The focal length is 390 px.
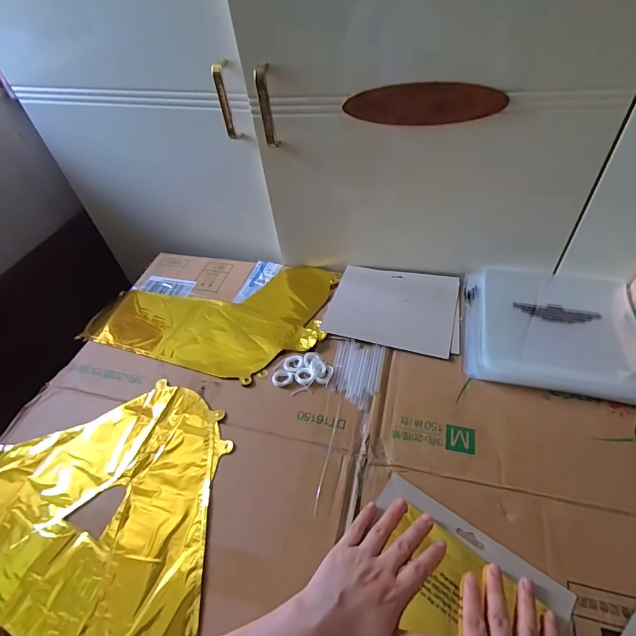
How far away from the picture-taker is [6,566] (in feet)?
1.41

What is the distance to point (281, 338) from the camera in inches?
23.70

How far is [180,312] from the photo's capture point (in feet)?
2.20

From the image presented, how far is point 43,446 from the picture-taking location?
0.52 meters

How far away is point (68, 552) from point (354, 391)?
1.231ft

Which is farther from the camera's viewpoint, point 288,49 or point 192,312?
point 192,312

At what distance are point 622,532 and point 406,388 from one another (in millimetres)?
258

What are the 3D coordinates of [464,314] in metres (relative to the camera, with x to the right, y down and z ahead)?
(0.226, -0.005, 0.602)

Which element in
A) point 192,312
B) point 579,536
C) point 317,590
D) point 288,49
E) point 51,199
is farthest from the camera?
point 51,199

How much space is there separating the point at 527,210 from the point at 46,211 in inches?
48.32

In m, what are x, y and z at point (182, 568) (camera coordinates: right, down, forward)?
(-0.144, 0.265, 0.412)

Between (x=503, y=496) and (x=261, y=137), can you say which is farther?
(x=261, y=137)

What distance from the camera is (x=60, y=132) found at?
0.83 meters

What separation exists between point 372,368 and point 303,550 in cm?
24.2

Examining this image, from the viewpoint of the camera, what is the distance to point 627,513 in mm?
401

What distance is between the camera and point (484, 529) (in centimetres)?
41.2

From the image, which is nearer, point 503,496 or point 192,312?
point 503,496

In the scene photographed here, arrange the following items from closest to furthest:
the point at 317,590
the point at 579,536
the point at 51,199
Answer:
1. the point at 317,590
2. the point at 579,536
3. the point at 51,199

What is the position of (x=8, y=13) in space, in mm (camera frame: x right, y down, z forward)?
(-633, -622, 797)

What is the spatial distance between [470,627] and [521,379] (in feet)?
0.95

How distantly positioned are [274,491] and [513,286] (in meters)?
0.47

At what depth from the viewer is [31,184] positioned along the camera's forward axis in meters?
1.04

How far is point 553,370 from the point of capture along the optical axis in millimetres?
520
